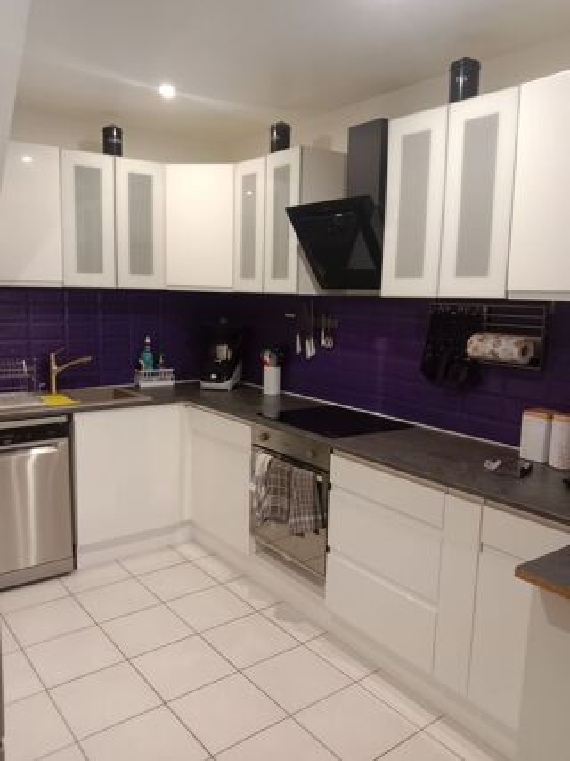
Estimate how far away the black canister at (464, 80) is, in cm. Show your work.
Opposite edges: (464, 57), (464, 100)
Physical size ≈ 17.1 cm
Apparent size = 100 - 57 = 43 px
Focal length ≈ 590 px
Depth = focal length × physical size / apparent size = 590 × 17.1 / 43 = 234.6 cm
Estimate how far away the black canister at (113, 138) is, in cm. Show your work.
Opposite edges: (112, 124), (112, 155)
Physical size ≈ 18.0 cm
Apparent size = 155 - 124 = 31 px
Depth = focal length × physical size / apparent size = 590 × 18.0 / 31 = 342.6 cm
